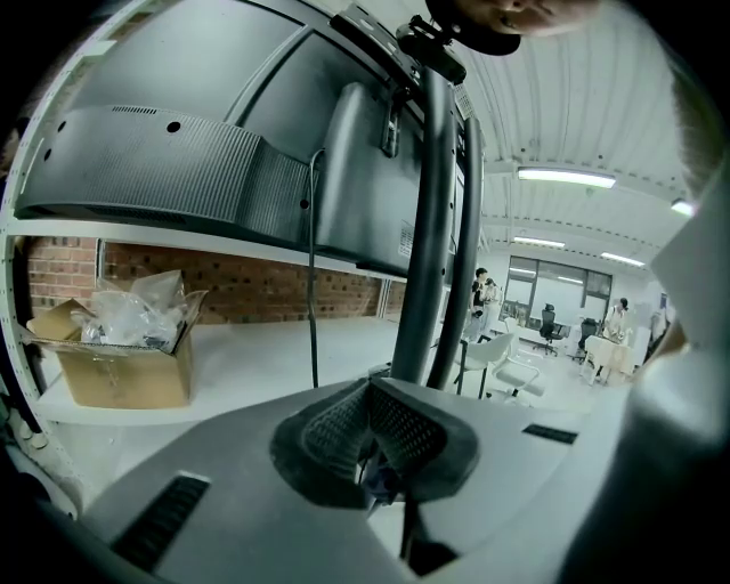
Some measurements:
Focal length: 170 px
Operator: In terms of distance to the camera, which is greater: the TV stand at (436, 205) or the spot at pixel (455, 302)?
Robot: spot at pixel (455, 302)
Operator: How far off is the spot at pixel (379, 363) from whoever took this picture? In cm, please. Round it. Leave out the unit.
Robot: 83
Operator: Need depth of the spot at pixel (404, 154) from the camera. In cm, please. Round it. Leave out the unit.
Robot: 26
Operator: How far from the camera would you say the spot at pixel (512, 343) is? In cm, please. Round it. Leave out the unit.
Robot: 115
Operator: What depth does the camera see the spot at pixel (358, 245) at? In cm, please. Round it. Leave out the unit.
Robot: 22
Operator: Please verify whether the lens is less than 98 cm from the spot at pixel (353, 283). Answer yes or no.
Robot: no
